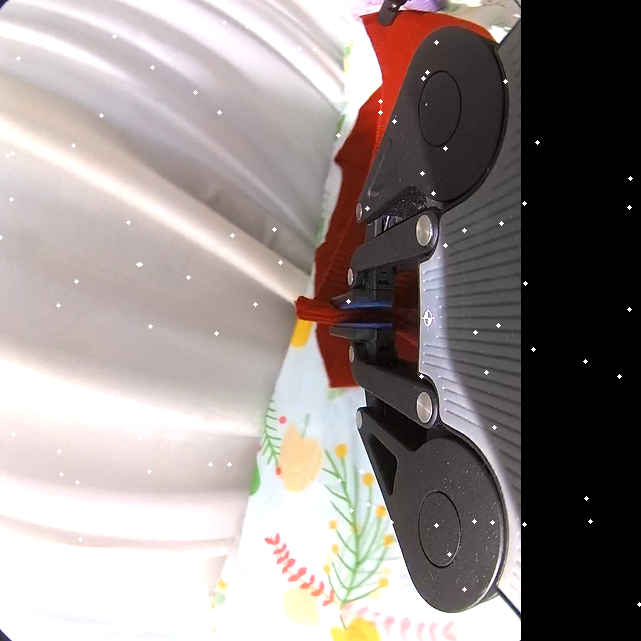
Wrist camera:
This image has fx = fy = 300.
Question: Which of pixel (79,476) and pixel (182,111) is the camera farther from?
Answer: pixel (182,111)

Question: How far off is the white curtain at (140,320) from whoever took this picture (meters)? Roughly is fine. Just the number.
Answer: 0.30

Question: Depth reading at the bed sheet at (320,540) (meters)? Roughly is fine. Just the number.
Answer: 0.25

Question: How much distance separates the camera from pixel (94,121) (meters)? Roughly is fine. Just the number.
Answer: 0.24

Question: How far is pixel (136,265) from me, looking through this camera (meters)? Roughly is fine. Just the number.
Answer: 0.30

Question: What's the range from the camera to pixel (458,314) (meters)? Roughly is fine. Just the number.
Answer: 0.05

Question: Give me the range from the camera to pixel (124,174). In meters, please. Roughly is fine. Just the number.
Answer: 0.25

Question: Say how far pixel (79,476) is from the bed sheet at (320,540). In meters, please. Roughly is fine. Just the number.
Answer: 0.26

